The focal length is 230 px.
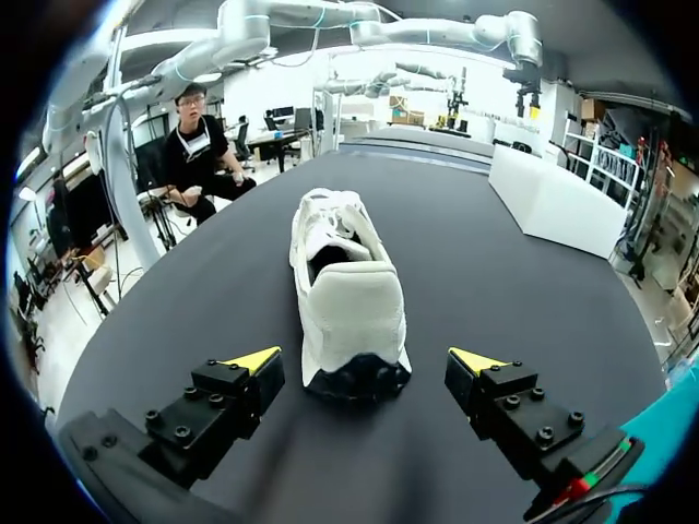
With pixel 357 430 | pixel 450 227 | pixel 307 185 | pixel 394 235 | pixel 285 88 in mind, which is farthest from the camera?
pixel 285 88

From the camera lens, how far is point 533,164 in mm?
355

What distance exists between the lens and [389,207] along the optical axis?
1.463ft

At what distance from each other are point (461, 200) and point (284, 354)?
1.648ft

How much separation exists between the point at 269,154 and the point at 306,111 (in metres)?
2.496

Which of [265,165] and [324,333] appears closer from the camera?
[324,333]

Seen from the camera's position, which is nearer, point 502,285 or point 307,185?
point 502,285

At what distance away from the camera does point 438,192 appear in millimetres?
533

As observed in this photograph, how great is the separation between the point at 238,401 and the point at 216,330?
0.618ft

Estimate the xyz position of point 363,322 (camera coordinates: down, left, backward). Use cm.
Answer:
(2.9, 0.1, -11.9)

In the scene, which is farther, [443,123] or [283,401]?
[443,123]

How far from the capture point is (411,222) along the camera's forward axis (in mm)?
401

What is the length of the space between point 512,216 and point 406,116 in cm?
427.7

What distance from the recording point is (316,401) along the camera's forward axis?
164 millimetres

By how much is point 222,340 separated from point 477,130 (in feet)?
14.026

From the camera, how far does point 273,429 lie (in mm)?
140

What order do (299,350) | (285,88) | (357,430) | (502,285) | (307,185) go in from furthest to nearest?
(285,88) > (307,185) > (502,285) > (299,350) > (357,430)

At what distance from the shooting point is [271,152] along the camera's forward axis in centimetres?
393.1

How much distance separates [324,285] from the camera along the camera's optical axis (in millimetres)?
106

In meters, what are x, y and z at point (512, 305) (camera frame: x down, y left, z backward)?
(0.046, -0.186, -0.245)

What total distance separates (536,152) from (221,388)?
4184mm

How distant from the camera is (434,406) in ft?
0.522

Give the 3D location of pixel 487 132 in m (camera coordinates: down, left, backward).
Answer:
(-2.293, -2.051, -2.970)
